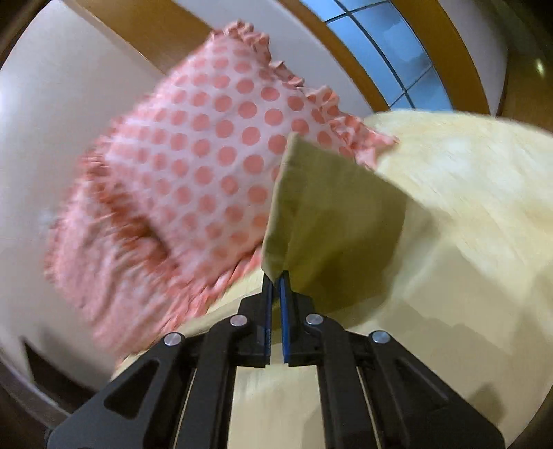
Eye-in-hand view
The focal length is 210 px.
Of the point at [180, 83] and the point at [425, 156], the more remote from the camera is the point at [180, 83].
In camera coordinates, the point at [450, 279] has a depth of 97 millimetres.
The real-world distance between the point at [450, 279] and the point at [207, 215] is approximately 279 millimetres.
